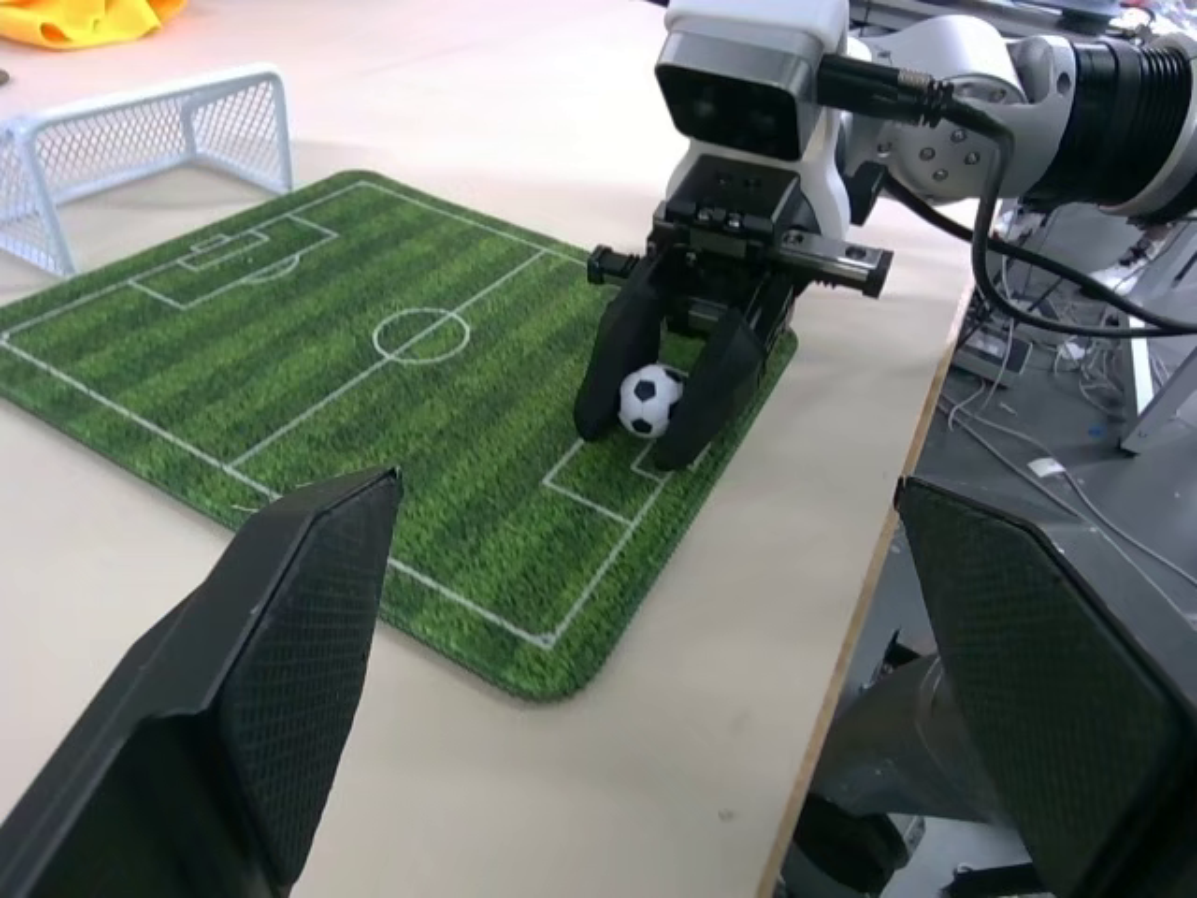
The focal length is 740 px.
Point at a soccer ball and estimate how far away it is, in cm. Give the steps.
Pixel: (649, 391)
Edges: (632, 431), (662, 367)
Size in the image = sqrt((662 - 632)^2 + (431 - 367)^2) = 71 px
Real size ≈ 2.2 cm
Depth = focal length * real size / size in the image = 740 * 2.2 / 71 = 22.9 cm
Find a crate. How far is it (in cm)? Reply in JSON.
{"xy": [221, 120], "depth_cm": 40.6}
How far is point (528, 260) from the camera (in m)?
0.319
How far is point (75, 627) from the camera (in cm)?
16.5
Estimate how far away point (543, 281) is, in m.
0.308
